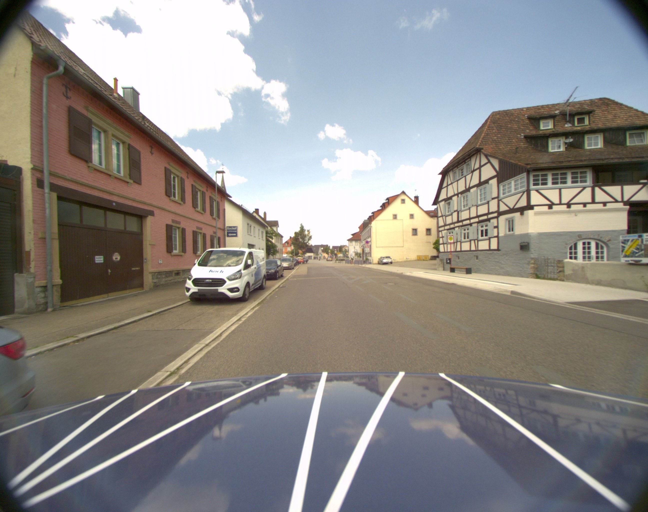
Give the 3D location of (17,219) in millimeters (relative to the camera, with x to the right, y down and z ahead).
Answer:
(-8279, -1038, 6111)

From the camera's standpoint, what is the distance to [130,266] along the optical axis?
33.2 ft

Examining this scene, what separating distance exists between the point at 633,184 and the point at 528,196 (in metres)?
6.91

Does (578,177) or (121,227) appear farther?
(578,177)

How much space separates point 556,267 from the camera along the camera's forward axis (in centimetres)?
1094

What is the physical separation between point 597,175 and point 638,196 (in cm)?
256

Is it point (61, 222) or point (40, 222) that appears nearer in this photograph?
point (40, 222)

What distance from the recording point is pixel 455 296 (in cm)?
930

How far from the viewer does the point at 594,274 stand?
9.43 metres

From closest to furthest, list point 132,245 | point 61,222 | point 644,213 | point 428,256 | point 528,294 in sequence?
point 61,222, point 528,294, point 132,245, point 644,213, point 428,256

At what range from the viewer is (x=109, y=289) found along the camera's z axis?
8.97 m

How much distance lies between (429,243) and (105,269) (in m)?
44.8

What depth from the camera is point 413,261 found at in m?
39.1

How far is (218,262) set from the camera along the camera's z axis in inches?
373

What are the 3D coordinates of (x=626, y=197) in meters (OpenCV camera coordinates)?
(15.47, -3.10, 11.67)

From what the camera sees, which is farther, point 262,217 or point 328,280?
point 262,217

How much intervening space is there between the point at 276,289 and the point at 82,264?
7.48 metres

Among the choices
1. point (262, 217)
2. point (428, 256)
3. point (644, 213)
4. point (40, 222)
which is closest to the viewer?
point (40, 222)

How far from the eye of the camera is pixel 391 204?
43747 millimetres

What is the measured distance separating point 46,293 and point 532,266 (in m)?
20.1

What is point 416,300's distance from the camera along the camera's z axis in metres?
8.29

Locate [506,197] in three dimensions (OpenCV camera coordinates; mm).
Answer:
(11124, -3730, 13949)

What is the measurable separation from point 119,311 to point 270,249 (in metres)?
37.0
